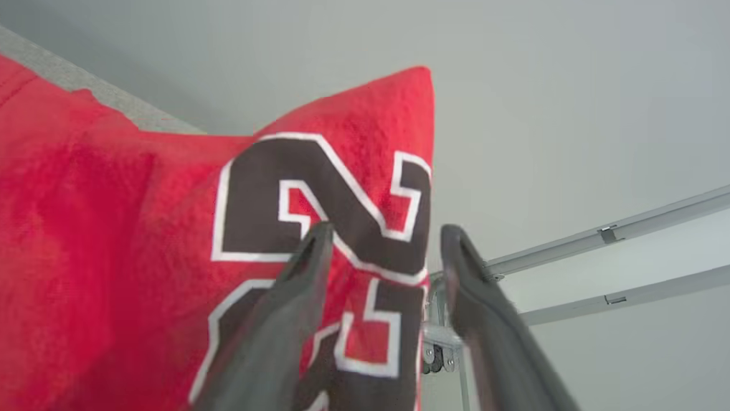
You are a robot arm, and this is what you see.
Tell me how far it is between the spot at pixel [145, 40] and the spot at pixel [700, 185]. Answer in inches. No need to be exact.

35

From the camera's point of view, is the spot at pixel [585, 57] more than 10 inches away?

Yep

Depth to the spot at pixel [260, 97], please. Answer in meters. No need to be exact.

0.48

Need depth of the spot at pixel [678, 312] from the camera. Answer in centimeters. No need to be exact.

55

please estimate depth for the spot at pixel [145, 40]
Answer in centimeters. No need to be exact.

42

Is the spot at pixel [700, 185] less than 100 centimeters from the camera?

Yep

